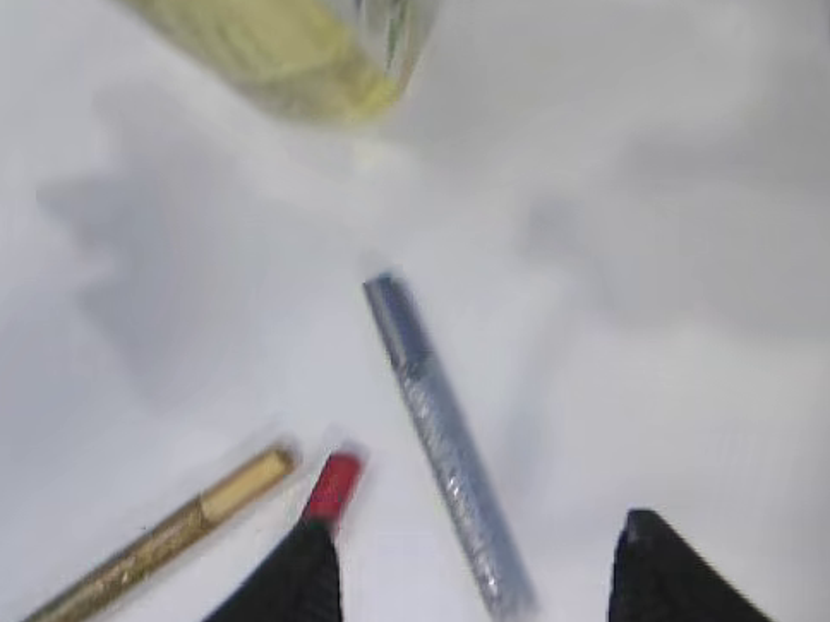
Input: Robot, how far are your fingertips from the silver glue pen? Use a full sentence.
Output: The gap from the gripper tips to the silver glue pen is around 16.4 cm.
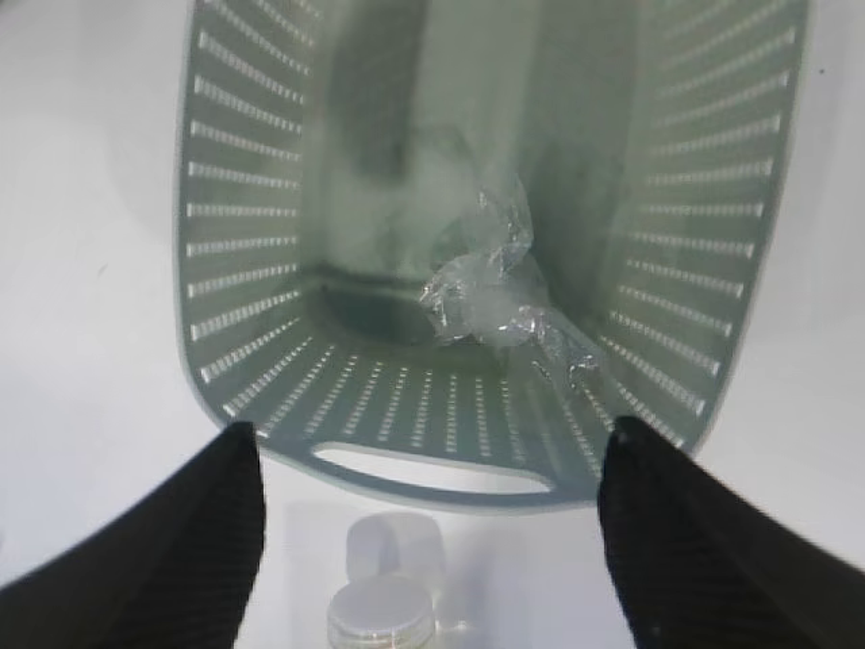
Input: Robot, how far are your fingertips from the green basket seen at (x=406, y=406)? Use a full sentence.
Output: The gap from the gripper tips to the green basket seen at (x=406, y=406) is around 11.1 cm.
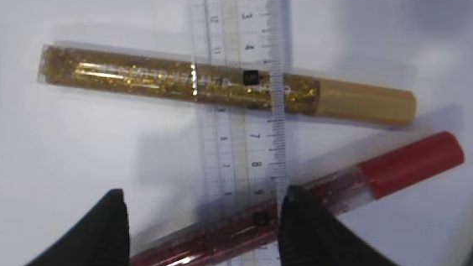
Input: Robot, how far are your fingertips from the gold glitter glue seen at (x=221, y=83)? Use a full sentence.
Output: The gap from the gripper tips to the gold glitter glue seen at (x=221, y=83) is around 4.2 cm.
